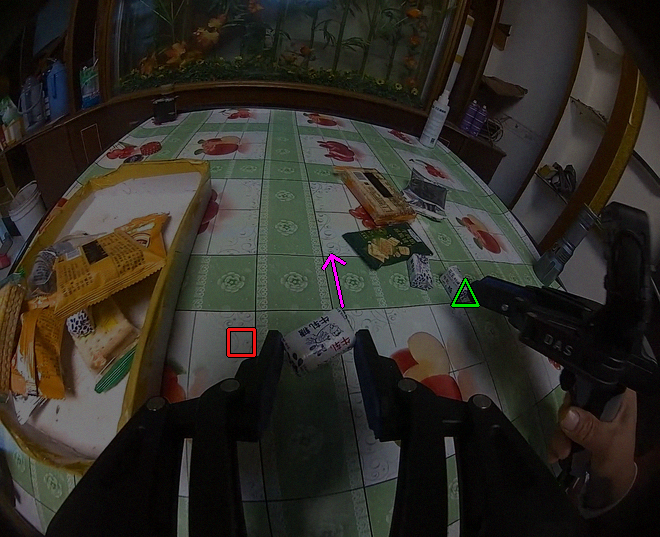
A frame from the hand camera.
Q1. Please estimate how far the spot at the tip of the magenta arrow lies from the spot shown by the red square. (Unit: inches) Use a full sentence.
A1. In the real scene, the spot at the tip of the magenta arrow and the spot shown by the red square are separated by 4.6in, point to point.

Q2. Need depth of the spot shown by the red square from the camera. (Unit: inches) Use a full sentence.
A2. The spot shown by the red square is at a depth of 6.6in.

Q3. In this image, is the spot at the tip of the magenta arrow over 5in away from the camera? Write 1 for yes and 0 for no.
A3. 1

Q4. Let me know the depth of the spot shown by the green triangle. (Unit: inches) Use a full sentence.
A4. The spot shown by the green triangle lies at roughly 8.7in from the camera.

